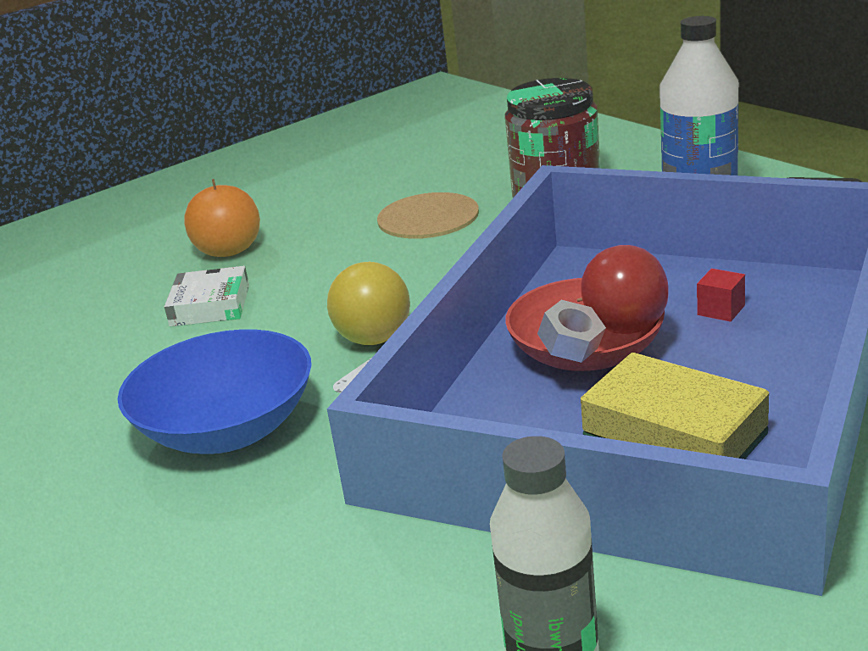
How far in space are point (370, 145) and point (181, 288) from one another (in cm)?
39.8

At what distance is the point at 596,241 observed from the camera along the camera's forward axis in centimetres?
104.0

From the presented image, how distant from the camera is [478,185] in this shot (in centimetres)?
121.4

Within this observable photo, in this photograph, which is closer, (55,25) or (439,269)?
(439,269)

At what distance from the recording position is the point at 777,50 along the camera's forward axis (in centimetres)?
311.0

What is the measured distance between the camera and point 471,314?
89.4 centimetres

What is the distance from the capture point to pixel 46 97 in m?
1.258

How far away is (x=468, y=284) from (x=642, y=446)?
10.31 inches

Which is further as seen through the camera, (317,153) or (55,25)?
(317,153)

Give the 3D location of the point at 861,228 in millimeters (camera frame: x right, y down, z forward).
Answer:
(342, -78, 934)

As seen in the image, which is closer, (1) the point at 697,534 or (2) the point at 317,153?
(1) the point at 697,534

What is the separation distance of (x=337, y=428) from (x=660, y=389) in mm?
215

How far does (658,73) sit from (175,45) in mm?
2502

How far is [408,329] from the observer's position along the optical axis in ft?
2.649

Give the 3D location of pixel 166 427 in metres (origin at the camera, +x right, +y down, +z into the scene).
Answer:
(-0.196, 0.075, 0.859)

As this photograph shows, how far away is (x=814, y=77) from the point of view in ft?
10.011

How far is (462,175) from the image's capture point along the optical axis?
1244 mm
